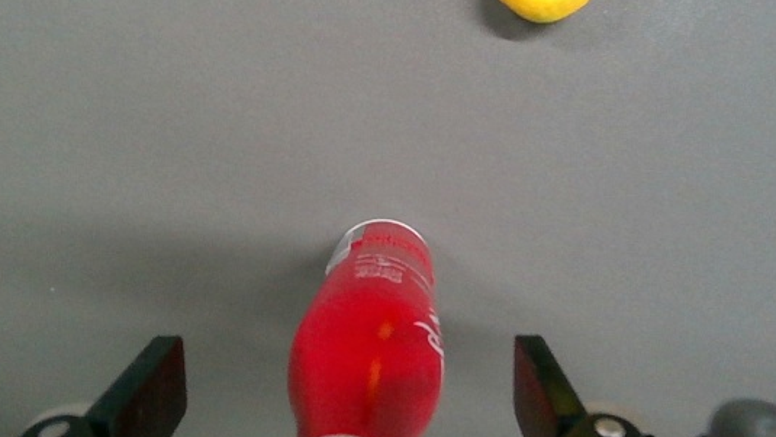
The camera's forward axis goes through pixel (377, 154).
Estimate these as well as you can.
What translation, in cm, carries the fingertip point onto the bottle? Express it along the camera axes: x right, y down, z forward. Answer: 0.6, 0.5, -0.2
